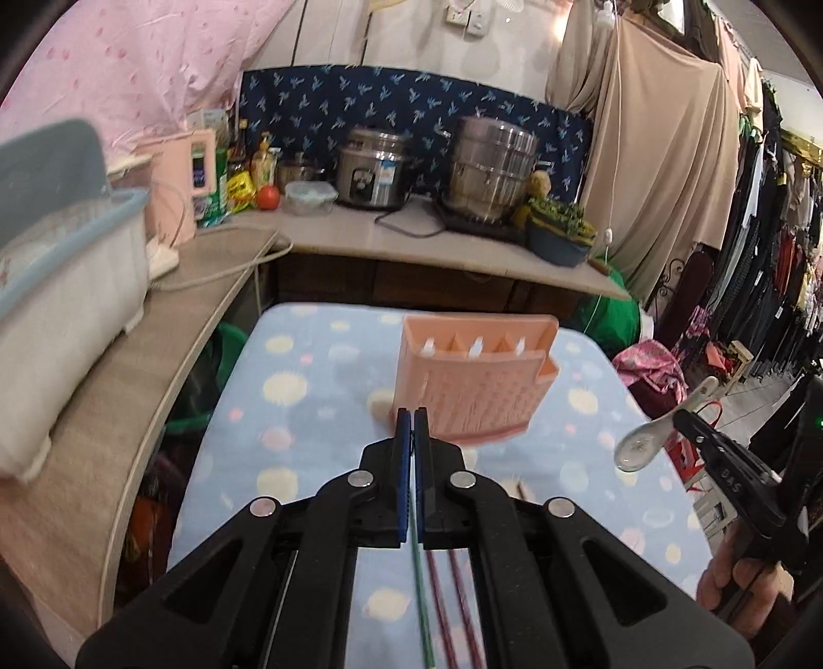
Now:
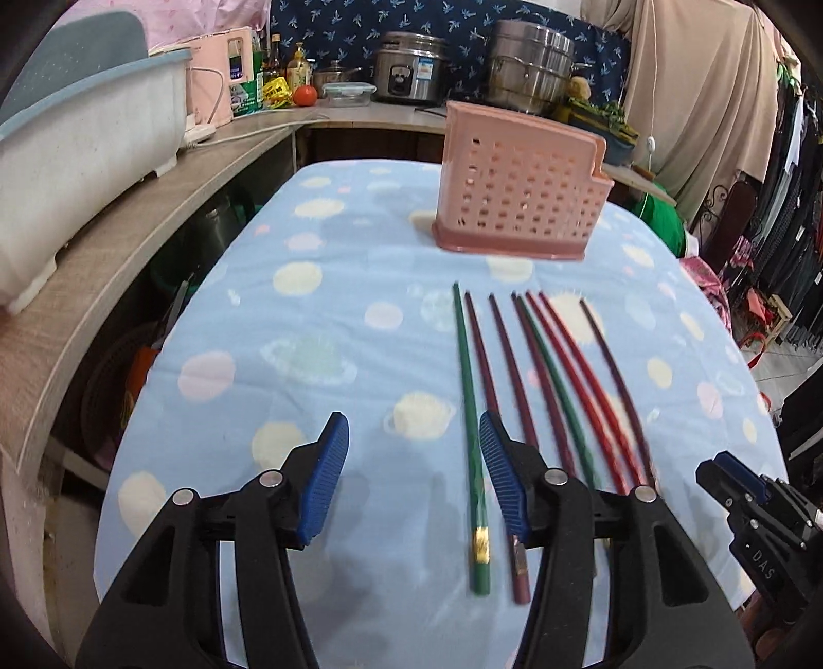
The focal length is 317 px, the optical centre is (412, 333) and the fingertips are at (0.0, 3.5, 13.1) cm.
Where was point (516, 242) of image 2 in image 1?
[463, 437]
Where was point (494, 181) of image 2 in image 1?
[444, 401]
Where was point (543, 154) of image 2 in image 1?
[491, 375]
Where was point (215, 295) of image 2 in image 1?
[210, 496]
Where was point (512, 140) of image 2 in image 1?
[461, 372]
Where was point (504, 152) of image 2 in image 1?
[454, 381]
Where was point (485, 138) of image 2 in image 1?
[436, 374]
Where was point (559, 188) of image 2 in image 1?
[505, 394]
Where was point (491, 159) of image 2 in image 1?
[442, 387]
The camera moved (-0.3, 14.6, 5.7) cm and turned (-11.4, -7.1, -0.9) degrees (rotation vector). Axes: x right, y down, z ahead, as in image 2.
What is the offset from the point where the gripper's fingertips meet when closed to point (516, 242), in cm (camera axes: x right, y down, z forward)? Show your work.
In image 1: (463, 437)
Lens distortion: too large to triangulate
Depth by eye ≈ 31.1 cm
Right of the camera ≈ 10.9 cm
Down from the camera ≈ -9.6 cm
Offset = (right, down, depth) - fingertips = (10.9, -9.6, 31.1) - (0.0, 3.5, 13.1) = (10.9, -13.1, 18.0) cm
Between the fingers? no
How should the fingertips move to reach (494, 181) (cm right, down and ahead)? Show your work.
In image 1: (444, 401)
Lens distortion: too large to triangulate
Depth by eye ≈ 26.0 cm
Right of the camera ≈ 7.5 cm
Down from the camera ≈ -13.9 cm
Offset = (right, down, depth) - fingertips = (7.5, -13.9, 26.0) - (0.0, 3.5, 13.1) = (7.5, -17.4, 12.9) cm
Between the fingers? no
